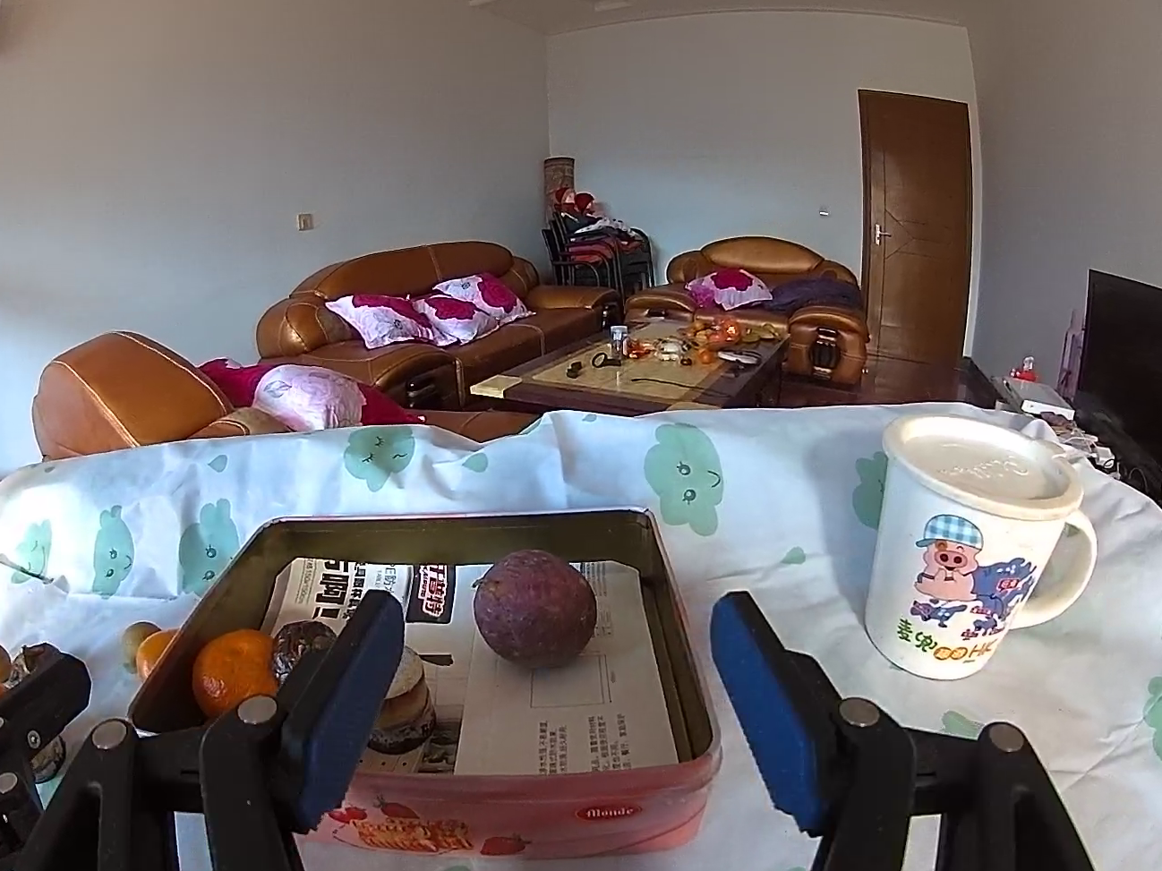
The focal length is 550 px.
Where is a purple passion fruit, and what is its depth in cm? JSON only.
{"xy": [535, 601], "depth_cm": 20.5}
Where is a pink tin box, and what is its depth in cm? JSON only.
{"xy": [513, 811], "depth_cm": 13.0}
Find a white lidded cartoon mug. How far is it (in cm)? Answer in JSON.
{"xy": [974, 547], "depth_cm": 15.8}
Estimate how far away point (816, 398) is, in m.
2.930
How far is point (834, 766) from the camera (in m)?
0.061
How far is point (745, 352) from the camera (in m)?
2.004
